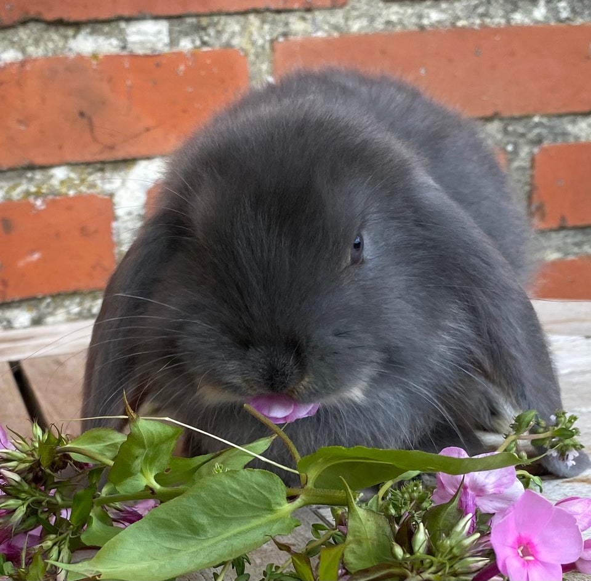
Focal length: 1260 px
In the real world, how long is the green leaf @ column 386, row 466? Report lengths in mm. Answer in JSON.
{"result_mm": 73}
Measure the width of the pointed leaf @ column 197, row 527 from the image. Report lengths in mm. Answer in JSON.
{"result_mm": 24}
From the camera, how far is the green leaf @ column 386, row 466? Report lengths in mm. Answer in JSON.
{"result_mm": 418}
